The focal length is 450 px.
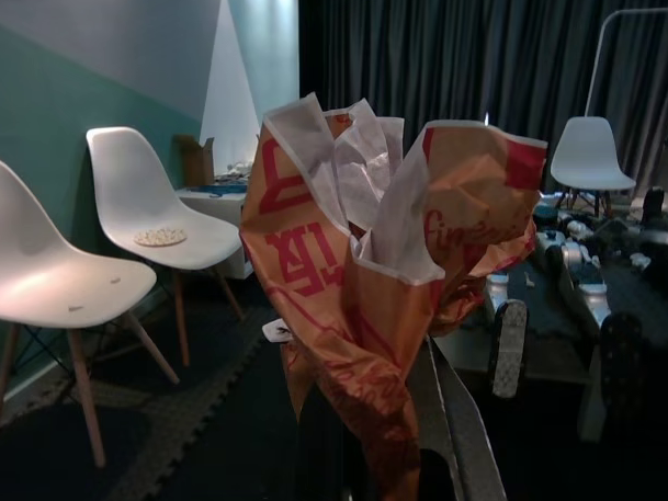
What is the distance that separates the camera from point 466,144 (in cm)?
7.6

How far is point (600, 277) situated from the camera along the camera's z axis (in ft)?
3.437

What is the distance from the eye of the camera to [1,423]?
1.249 meters

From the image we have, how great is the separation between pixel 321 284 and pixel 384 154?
45 mm

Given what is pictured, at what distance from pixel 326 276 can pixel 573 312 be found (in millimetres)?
1108

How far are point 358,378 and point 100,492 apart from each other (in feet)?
4.131

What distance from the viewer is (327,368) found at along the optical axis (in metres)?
0.066

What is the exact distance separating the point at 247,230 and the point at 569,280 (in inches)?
45.03

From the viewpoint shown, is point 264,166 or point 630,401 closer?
point 264,166

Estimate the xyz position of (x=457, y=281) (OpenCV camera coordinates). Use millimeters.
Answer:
(22, 5, 79)

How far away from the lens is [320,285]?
0.248 feet

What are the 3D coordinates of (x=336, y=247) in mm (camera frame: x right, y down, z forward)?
(1, -1, 78)

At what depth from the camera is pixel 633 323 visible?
908 millimetres

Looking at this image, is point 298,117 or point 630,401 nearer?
point 298,117

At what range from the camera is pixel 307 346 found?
0.228 feet

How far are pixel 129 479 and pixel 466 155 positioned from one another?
1.279 m

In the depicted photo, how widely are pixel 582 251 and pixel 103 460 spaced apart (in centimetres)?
134.0

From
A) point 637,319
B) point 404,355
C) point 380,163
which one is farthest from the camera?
point 637,319

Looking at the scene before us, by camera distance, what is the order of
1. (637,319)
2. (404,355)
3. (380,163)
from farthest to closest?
(637,319) > (380,163) > (404,355)

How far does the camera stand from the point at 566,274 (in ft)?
3.601

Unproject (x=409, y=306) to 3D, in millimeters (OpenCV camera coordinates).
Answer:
(11, 8, 67)

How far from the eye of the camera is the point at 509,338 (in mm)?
936

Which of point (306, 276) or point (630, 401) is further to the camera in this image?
point (630, 401)
